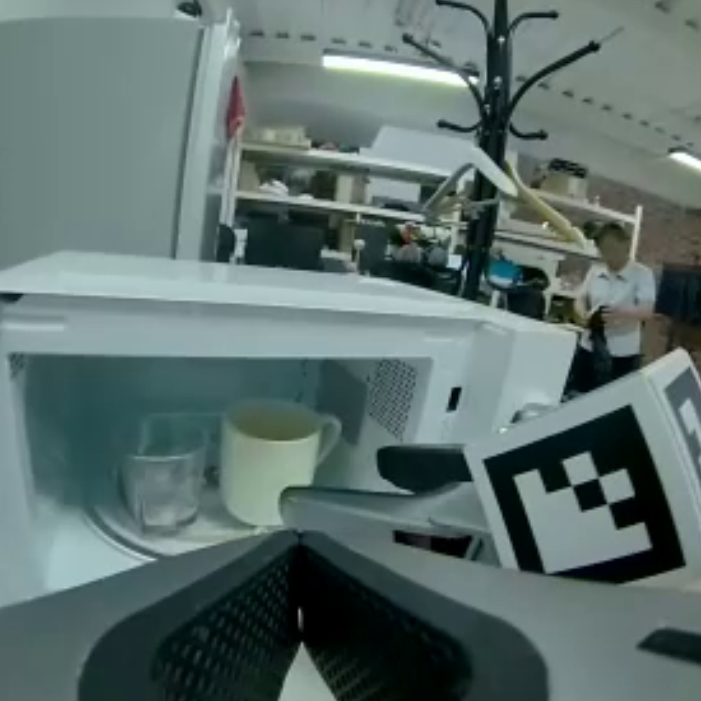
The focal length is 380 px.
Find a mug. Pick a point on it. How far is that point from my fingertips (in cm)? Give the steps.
Where the fingertips would meet: at (324, 508), depth ~ 11.0 cm
Mug: at (266, 462), depth ~ 29.7 cm
Ahead = object depth - fingertip depth = 29.7 - 11.0 = 18.7 cm
Right of the fingertips ~ -3.3 cm
Down from the fingertips ~ 5.1 cm
Straight-line distance = sqrt(ahead**2 + right**2 + down**2) = sqrt(18.7**2 + (-3.3)**2 + 5.1**2) = 19.7 cm
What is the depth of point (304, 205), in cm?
338.4
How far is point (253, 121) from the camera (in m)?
3.436
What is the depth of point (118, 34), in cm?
62.2
